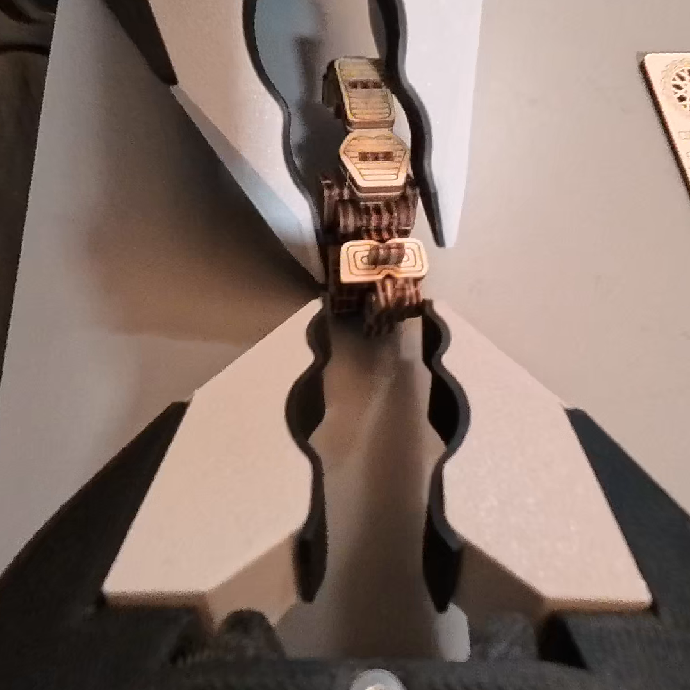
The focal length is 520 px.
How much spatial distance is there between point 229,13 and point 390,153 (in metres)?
0.049

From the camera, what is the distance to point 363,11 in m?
0.206

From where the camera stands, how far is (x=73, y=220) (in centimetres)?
16.8

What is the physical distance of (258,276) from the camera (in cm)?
16.8

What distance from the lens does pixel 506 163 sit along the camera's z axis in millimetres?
190

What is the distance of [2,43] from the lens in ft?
0.625

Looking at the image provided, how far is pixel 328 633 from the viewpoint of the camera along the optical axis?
137 millimetres

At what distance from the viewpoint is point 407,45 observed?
0.124 metres

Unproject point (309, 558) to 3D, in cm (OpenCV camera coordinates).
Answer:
(-0.5, 3.0, 7.2)

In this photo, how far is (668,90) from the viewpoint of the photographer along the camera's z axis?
0.206m

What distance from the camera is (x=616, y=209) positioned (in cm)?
18.8

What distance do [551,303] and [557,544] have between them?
122 mm

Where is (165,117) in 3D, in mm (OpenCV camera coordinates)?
(-61, -78, 183)

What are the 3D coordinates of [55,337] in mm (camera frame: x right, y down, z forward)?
(-83, -2, 156)
